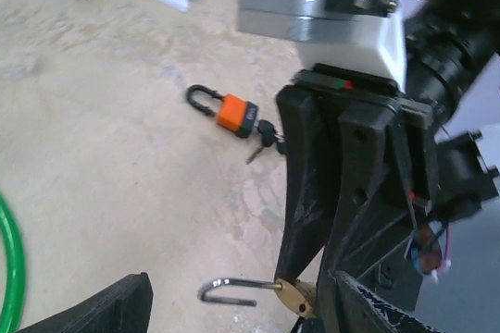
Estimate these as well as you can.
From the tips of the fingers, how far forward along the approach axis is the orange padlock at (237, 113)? Roughly 312 mm.
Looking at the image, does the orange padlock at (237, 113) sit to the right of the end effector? No.
